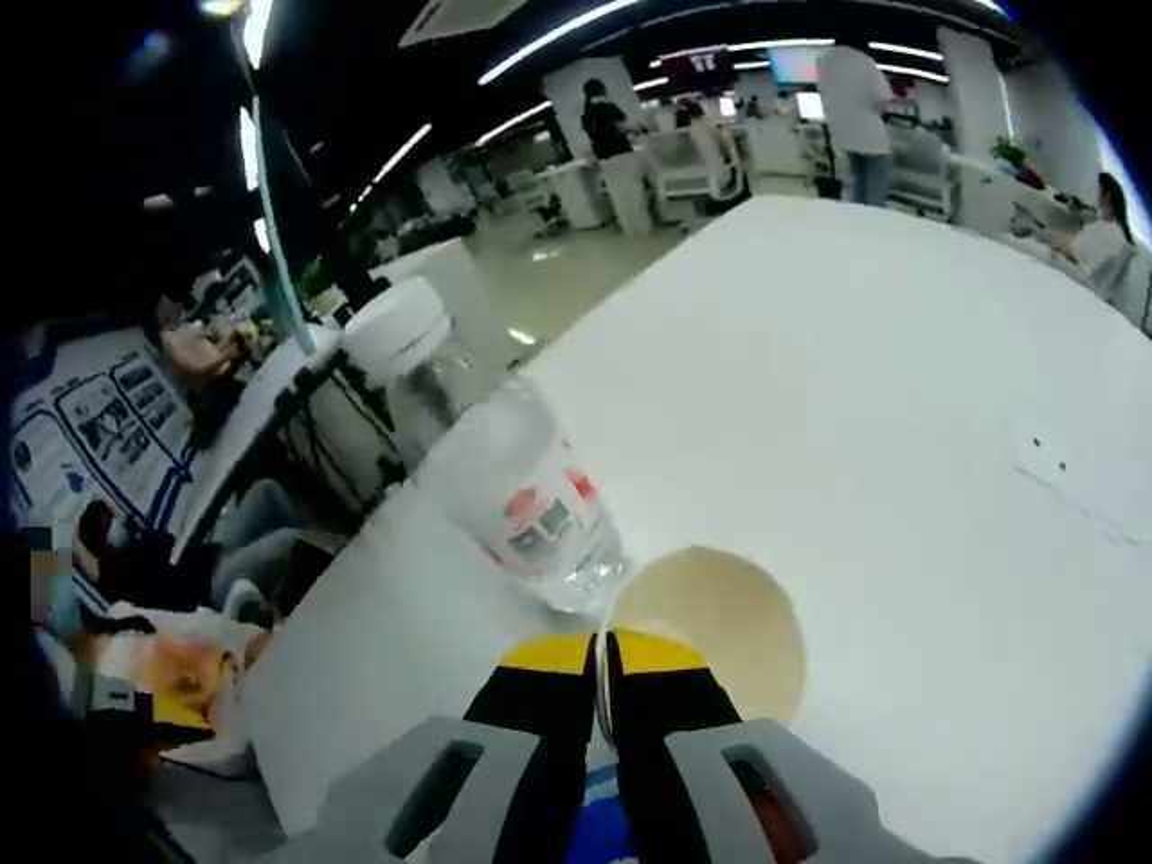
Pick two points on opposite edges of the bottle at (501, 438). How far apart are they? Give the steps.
Real span ≈ 4.9 cm
Edges: (440, 500), (541, 398)
Span in the image = √((541 − 440)² + (500 − 398)²) = 144 px
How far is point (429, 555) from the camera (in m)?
0.26
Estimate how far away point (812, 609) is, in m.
0.16
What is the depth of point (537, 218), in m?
3.63
